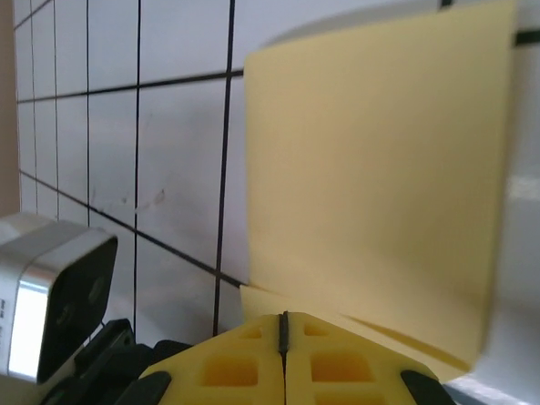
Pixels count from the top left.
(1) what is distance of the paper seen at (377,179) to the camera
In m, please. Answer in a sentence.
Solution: The paper seen at (377,179) lies at roughly 0.119 meters from the camera.
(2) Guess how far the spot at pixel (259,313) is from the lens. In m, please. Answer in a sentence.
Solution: Measured from the camera, the spot at pixel (259,313) is 0.166 meters away.
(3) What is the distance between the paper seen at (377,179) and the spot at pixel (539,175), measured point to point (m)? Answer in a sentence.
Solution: The paper seen at (377,179) and the spot at pixel (539,175) sit about 0.045 meters from each other.
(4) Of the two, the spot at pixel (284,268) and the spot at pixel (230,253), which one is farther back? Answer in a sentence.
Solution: Out of the spot at pixel (284,268) and the spot at pixel (230,253), the one further from the camera is the spot at pixel (230,253).
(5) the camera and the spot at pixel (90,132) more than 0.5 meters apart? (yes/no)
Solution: no
